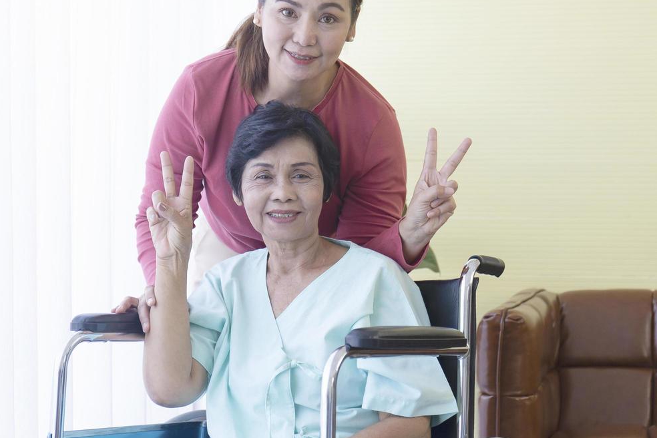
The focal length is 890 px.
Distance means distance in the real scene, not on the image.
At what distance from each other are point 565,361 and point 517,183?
2.14ft

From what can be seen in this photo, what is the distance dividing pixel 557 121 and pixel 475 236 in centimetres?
51

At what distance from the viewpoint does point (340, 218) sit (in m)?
1.80

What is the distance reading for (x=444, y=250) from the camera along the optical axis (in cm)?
333

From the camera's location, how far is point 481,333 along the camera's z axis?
2.58m

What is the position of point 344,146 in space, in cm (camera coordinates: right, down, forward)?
(3, -14, 175)

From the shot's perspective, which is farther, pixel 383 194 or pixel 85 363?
pixel 85 363

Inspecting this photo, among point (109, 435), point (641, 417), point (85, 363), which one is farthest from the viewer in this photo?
point (641, 417)

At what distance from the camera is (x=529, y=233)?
328 centimetres

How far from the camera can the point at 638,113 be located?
322 cm

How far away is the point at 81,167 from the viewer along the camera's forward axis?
2.20m

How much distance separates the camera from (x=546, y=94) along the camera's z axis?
3258mm

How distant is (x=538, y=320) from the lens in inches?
104

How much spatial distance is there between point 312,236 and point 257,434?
35cm

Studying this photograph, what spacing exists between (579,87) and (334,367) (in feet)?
7.67

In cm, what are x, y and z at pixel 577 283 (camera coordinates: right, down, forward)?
(90, 23, 327)

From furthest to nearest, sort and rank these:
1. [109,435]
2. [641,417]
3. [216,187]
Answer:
[641,417], [216,187], [109,435]

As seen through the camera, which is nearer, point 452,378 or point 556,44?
point 452,378

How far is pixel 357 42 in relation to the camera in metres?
3.35

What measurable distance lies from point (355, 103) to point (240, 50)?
256 millimetres

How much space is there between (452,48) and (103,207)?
5.18 ft

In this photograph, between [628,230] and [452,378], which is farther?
[628,230]

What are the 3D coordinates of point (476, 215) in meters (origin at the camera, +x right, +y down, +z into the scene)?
(0.54, -0.01, 3.31)
